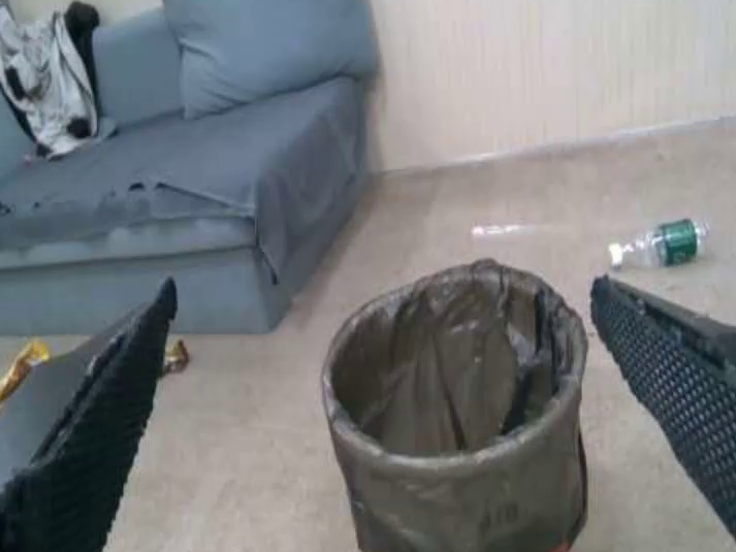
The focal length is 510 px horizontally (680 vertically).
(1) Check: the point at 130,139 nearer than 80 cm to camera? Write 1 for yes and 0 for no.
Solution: 0
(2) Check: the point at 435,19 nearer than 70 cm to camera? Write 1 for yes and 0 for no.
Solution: 0
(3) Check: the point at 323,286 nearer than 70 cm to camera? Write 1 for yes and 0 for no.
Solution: 0
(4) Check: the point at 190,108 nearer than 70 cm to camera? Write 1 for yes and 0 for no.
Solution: 0
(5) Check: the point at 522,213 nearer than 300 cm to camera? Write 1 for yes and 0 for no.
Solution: 1
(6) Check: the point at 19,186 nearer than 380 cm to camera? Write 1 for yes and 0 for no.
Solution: 1
